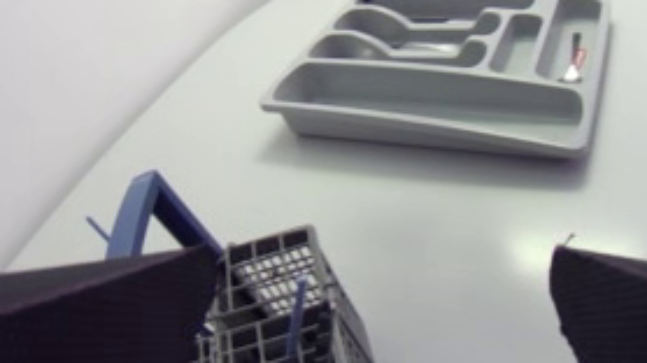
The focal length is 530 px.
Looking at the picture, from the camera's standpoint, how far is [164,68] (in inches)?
34.37

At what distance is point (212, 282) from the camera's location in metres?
0.106

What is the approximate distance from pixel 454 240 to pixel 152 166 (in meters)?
0.435

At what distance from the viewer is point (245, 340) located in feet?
1.000

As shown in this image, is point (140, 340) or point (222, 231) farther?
point (222, 231)

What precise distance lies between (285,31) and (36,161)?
455 millimetres

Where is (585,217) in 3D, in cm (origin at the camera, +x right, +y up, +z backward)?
(21.9, -3.5, -40.6)

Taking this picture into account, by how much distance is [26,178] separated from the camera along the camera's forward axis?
69.2cm

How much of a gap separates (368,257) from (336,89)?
250 mm

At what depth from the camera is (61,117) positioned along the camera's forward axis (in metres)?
0.726

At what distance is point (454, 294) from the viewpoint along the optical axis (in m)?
0.406

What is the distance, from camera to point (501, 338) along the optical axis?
1.193 feet

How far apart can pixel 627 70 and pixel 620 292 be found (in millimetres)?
536

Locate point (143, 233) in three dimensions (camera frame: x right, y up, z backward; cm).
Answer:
(-8.9, -2.7, -24.9)

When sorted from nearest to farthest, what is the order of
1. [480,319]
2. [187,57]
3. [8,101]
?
[480,319] < [8,101] < [187,57]

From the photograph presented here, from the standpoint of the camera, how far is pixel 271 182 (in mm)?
587

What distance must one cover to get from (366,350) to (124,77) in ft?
2.084

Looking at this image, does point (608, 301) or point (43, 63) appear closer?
point (608, 301)

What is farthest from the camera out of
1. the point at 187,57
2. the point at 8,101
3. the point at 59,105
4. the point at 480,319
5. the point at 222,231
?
the point at 187,57

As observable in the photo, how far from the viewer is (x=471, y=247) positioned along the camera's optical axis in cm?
43.1

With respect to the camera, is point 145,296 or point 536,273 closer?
point 145,296

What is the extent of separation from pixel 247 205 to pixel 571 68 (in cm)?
39.3

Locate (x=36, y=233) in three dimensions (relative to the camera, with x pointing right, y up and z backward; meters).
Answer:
(-0.419, -0.085, -0.686)
